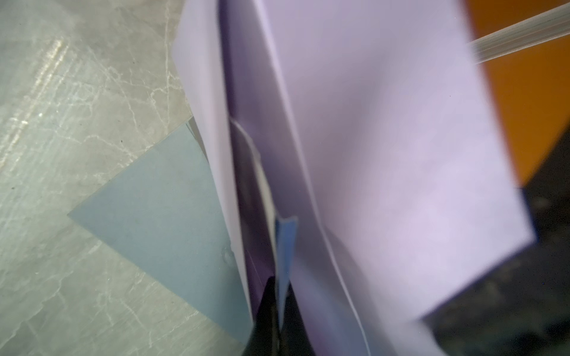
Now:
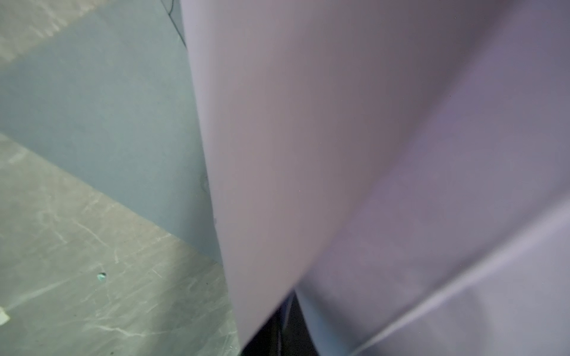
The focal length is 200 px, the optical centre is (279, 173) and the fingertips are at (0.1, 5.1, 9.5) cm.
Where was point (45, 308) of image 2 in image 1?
out of view
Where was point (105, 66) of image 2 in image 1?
[156, 176]
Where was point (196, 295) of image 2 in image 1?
out of view
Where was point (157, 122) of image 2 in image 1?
[188, 208]
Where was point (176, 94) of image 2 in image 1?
[201, 186]
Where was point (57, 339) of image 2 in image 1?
out of view
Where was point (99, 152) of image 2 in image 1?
[146, 237]
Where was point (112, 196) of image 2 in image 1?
[152, 275]
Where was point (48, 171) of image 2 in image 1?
[111, 257]
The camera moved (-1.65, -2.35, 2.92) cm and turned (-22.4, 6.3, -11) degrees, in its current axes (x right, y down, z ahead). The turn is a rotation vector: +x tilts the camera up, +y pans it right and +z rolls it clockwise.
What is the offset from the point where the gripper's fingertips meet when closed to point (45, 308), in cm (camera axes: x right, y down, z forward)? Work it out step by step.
In image 1: out of view, so can't triangulate
Estimated depth ≈ 13.2 cm
Right of the camera ≈ -15.5 cm
Down from the camera ≈ 8.3 cm
Offset = (right, down, depth) − fingertips = (-15.5, 8.3, 13.2) − (0.1, 5.1, 9.5) = (-15.6, 3.2, 3.7) cm
Between the fingers? no
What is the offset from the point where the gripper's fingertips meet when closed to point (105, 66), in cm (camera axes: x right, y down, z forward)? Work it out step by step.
In image 1: (156, 176)
Lens distortion: small
Corrected for the turn = (156, 176) rotated by (22.4, -6.3, 11) degrees = (118, 59)
Disparity in x = 118 − 105 = 13 px
Pixels from centre = 118 − 279 = -161 px
Depth = (focal length × move right − pixels from centre × move ahead) / disparity = (200 × (-1.65) − (-161) × 2.92) / 13 = (-330 − (-470.12)) / 13 = 140.12 / 13 = 10.8 cm
Right of the camera ≈ -9.4 cm
Down from the camera ≈ -5.4 cm
Offset = (right, down, depth) − fingertips = (-9.4, -5.4, 10.8) − (0.1, 5.1, 9.5) = (-9.5, -10.5, 1.3) cm
Between the fingers? no
